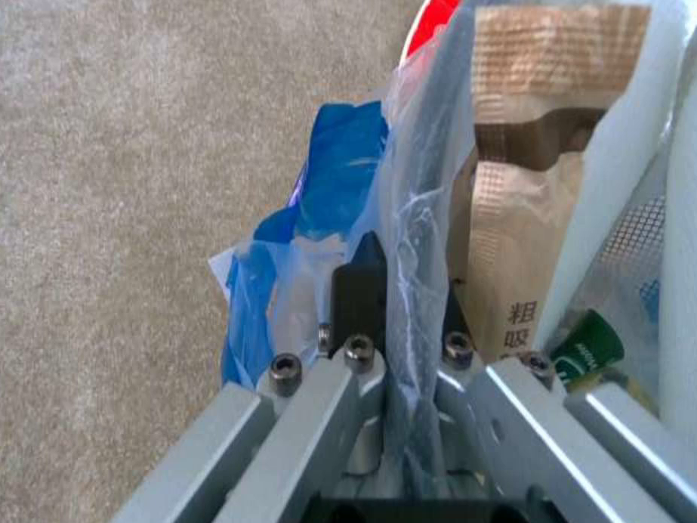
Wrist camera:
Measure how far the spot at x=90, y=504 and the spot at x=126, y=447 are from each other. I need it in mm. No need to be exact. 40 mm
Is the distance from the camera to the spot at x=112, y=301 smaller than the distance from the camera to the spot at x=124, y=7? yes
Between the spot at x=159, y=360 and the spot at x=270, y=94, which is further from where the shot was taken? the spot at x=270, y=94
